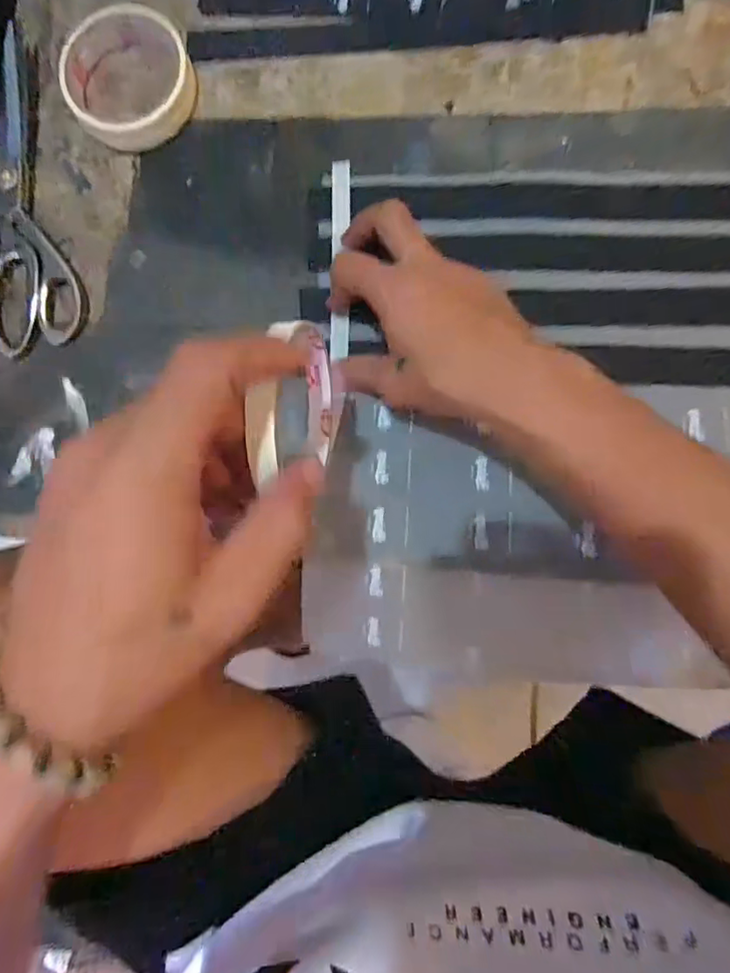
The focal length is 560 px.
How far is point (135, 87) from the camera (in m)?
0.38
